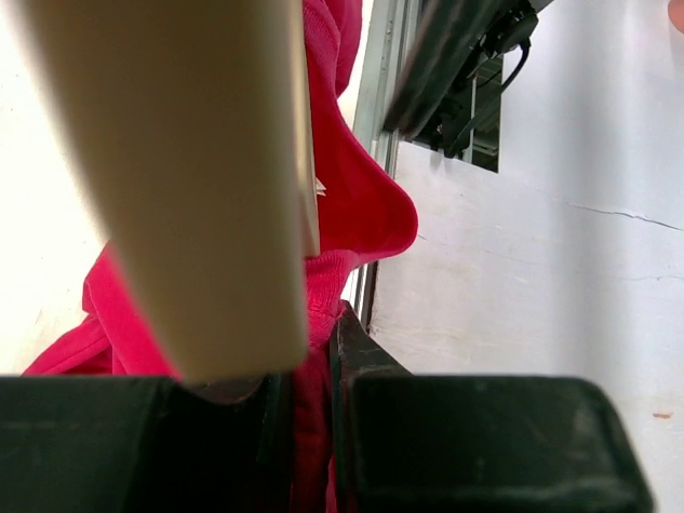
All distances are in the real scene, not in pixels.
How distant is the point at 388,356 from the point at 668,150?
0.655m

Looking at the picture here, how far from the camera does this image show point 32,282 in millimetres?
306

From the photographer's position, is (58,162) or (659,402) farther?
(659,402)

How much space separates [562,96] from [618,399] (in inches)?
14.08

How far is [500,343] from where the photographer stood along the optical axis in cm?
41.2

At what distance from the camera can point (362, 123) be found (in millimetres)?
429

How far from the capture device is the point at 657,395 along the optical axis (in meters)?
0.459

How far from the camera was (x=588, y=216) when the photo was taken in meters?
0.493

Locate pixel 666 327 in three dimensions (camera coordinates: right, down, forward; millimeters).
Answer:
(372, 82, 488)

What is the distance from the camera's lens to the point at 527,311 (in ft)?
1.417

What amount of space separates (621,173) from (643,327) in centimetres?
19.0

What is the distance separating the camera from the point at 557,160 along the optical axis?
0.499 metres

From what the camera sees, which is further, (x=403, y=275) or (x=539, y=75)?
(x=539, y=75)

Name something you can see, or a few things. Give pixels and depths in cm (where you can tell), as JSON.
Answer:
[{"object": "t-shirt", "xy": [363, 203], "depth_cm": 19.1}, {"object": "hanger", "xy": [201, 181]}]

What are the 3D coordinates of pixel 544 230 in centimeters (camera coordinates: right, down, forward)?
(22.1, -2.8, 46.7)

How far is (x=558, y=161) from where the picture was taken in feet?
1.638

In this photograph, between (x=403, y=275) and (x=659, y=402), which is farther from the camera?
(x=659, y=402)

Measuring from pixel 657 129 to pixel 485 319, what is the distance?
39.6 cm
